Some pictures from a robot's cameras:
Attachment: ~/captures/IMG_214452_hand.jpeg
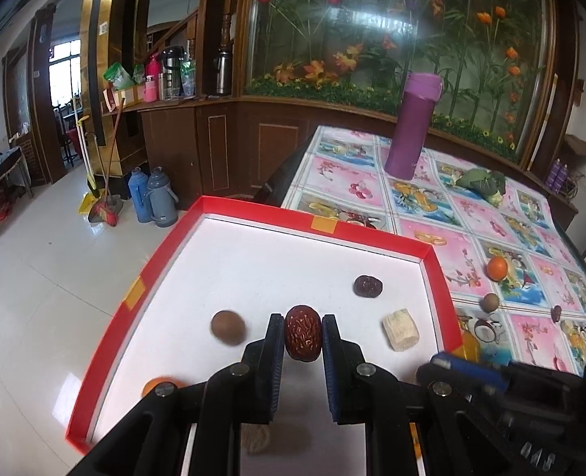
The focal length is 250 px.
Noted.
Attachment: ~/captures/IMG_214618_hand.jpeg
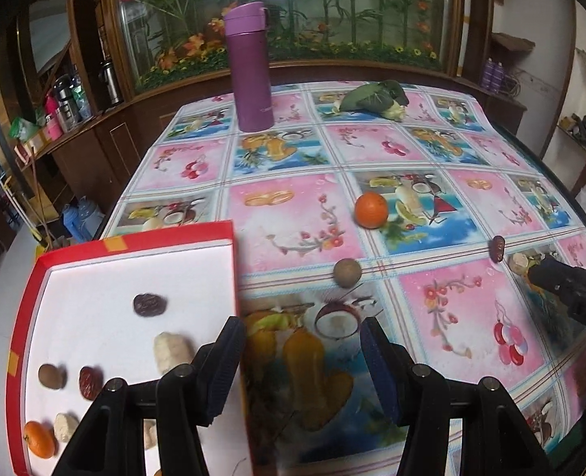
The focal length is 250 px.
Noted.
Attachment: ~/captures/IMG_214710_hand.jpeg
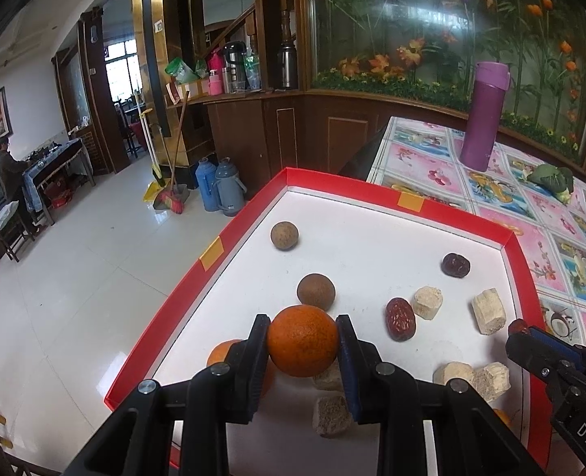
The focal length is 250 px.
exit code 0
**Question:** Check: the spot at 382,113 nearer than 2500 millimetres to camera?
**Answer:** Yes.

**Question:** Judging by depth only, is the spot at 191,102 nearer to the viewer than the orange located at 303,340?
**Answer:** No.

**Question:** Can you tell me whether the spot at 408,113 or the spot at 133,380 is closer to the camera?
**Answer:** The spot at 133,380.

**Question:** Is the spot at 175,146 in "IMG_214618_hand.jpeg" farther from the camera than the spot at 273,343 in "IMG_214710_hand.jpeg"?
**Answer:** Yes.

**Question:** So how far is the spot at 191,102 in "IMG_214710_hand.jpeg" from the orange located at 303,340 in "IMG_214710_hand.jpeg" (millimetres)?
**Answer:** About 1794 millimetres.

